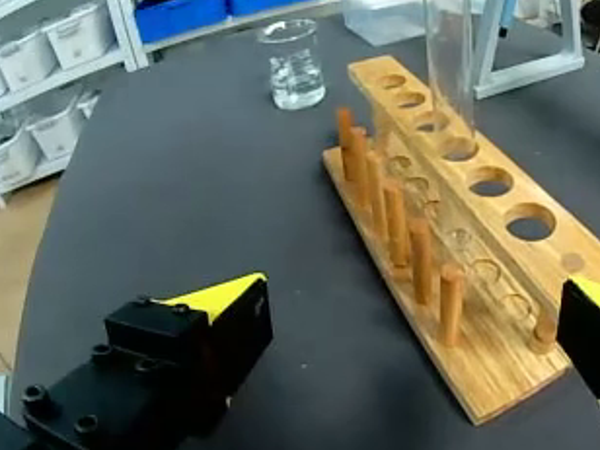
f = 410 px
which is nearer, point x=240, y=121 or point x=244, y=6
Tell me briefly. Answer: Point x=240, y=121, it seems.
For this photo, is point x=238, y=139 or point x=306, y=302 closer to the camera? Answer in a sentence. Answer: Point x=306, y=302 sits closer.
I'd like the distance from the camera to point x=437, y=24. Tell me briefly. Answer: Around 14.6 cm.
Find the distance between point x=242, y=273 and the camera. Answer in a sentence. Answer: That's 28.5 cm.
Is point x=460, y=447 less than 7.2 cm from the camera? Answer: Nope
